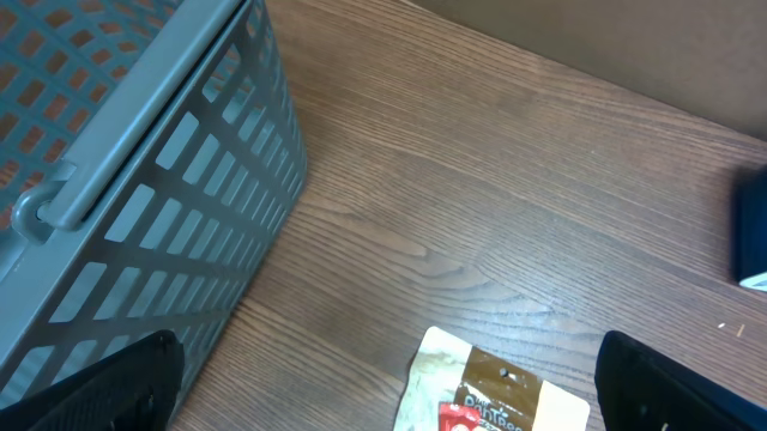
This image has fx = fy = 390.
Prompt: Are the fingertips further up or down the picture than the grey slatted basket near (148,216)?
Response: down

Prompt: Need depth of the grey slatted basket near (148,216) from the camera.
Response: ~17.3 centimetres

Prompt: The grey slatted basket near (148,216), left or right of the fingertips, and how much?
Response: 10.6 centimetres to the left

